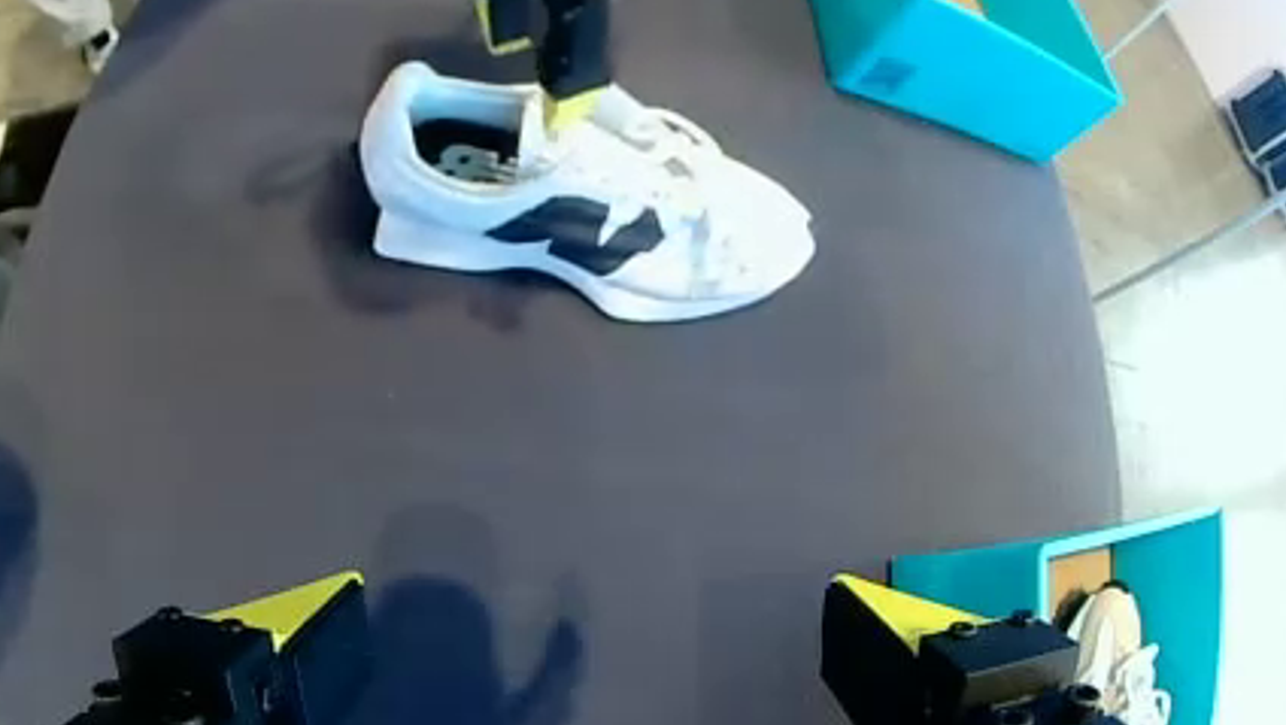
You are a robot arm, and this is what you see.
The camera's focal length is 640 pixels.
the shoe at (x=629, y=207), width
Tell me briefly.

Just about 4.6 inches.

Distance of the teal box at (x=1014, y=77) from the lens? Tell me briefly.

18.1 inches, roughly.

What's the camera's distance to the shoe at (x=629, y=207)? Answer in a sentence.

The depth is 13.5 inches.

